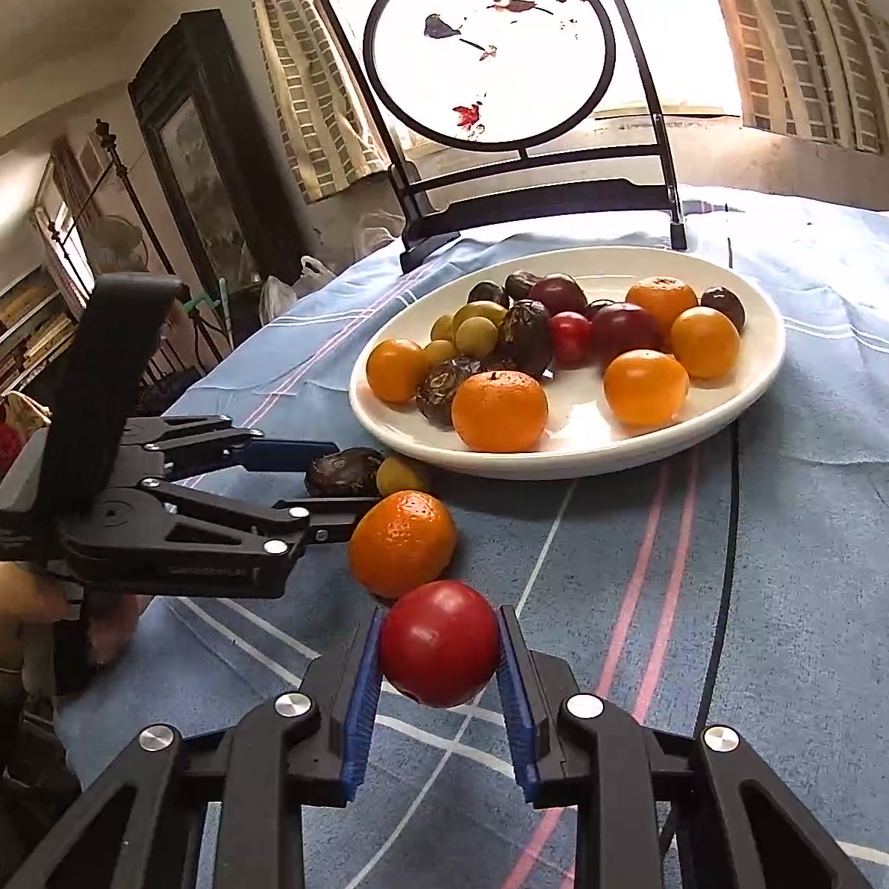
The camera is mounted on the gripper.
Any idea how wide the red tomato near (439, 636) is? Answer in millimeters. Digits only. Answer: 30
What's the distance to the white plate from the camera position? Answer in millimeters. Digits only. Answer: 157
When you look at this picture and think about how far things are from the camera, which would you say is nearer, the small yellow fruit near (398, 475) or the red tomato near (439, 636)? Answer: red tomato
